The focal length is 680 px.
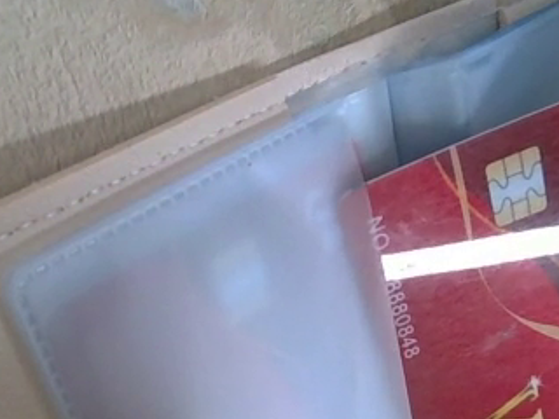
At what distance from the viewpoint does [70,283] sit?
0.268 feet

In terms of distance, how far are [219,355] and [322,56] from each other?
4.5 cm

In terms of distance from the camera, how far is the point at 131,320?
8.7cm

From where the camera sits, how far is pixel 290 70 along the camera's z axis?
9.8 cm

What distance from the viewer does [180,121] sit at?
0.09 m

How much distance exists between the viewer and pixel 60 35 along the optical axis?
77mm

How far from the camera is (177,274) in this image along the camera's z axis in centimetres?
8.9

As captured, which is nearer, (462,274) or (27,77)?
(27,77)

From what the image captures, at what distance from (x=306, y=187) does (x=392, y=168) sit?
0.73 inches

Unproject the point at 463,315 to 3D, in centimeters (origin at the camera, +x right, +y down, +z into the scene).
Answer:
(3.0, 1.7, 11.3)

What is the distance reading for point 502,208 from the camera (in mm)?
108

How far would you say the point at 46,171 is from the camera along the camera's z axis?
7.8cm

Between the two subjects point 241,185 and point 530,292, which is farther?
point 530,292

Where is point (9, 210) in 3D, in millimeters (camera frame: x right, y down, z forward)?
(-31, 0, 76)

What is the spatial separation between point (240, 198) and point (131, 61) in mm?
23

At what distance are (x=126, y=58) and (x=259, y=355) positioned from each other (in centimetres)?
4.5

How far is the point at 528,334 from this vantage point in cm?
11.7

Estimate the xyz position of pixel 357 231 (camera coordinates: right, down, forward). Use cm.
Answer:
(1.2, 0.3, 10.6)

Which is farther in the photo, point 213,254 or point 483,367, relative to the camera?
point 483,367

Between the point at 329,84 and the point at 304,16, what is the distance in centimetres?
1.0
